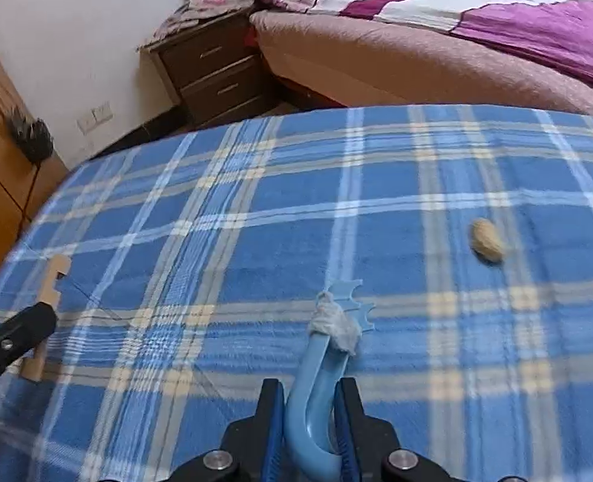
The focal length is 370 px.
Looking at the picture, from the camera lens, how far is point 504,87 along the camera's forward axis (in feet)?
1.884

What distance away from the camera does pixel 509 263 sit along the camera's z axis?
156 millimetres

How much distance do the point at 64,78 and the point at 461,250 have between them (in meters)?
1.911

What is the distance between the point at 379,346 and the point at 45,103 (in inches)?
76.57

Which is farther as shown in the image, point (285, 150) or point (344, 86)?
point (344, 86)

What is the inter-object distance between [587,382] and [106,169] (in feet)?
1.365

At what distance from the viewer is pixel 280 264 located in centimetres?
19.0

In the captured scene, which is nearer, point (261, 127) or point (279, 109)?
point (261, 127)

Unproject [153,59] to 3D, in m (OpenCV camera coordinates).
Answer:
(-0.628, -0.828, 1.429)

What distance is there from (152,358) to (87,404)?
0.152 ft

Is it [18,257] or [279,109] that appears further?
[279,109]

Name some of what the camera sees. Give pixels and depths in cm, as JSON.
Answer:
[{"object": "peanut", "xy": [487, 240], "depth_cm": 16.2}, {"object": "blue plaid tablecloth", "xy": [517, 419], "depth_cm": 10.6}]

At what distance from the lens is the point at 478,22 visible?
65.7 centimetres

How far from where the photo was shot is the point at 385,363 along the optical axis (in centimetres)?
13.8

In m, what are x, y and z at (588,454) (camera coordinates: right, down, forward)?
(0.107, 0.073, 0.087)

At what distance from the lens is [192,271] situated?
20.4 centimetres

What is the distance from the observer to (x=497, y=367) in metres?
0.123

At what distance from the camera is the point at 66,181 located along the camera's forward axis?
0.364 m
